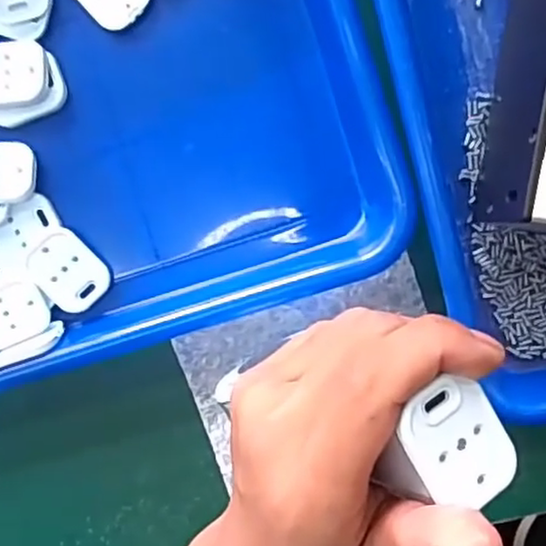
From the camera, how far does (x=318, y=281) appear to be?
317 mm

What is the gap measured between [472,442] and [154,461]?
20.0cm

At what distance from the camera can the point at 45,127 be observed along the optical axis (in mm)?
335

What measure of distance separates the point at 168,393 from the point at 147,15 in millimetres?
182

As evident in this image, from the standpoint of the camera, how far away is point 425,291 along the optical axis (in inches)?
13.04

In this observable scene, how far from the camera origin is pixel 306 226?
33.5cm

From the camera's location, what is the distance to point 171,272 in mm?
342

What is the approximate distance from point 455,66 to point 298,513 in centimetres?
22.0

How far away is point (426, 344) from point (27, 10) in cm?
25.1

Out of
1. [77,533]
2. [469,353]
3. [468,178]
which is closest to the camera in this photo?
[469,353]

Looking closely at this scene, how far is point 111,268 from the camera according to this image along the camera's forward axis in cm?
33.8

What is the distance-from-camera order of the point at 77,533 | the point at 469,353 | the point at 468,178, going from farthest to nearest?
the point at 77,533 → the point at 468,178 → the point at 469,353

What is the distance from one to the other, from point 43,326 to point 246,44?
0.549 ft

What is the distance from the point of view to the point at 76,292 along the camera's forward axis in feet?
1.09

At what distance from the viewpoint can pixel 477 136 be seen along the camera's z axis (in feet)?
1.05

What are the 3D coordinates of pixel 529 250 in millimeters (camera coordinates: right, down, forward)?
(121, -10, 324)

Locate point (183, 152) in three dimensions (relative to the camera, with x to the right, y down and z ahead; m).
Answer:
(-0.044, -0.058, 0.337)

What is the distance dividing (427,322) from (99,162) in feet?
0.66

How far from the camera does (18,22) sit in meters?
0.33

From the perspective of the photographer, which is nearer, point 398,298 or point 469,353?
point 469,353

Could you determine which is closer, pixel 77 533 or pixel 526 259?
pixel 526 259

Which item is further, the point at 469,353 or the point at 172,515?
the point at 172,515

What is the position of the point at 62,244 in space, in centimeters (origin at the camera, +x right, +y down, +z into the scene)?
(-10.1, -1.3, 33.0)
